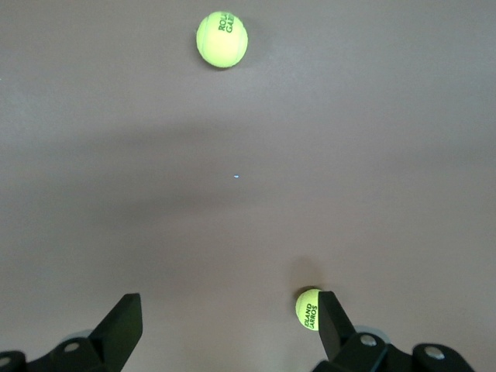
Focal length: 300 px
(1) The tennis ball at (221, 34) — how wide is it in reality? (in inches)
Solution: That'd be about 2.5 inches.
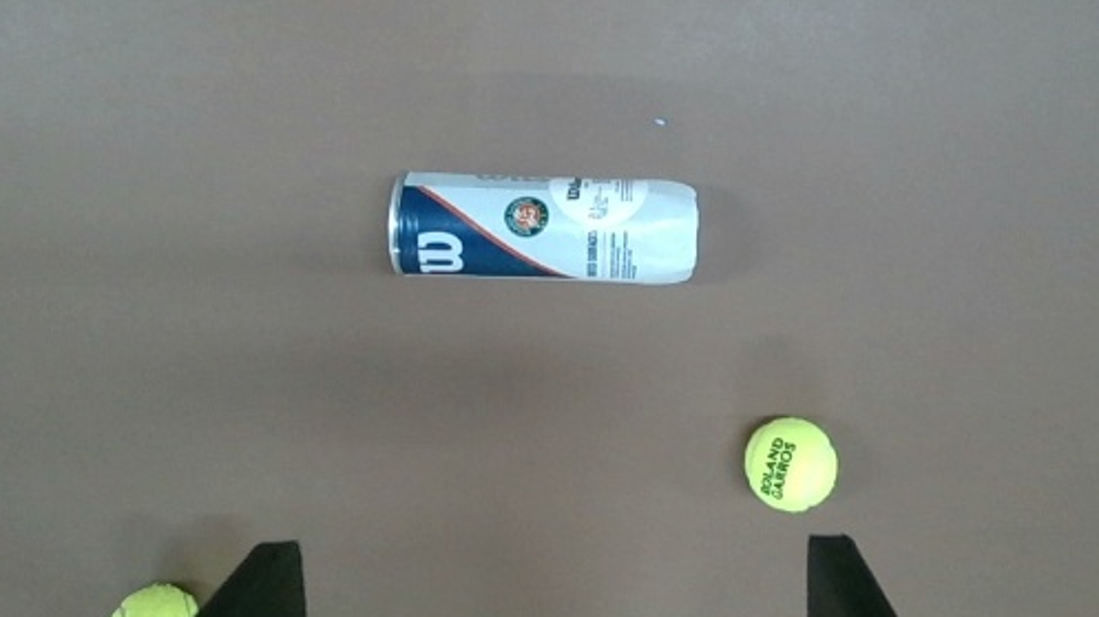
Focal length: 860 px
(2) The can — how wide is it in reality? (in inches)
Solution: That'd be about 2.7 inches.
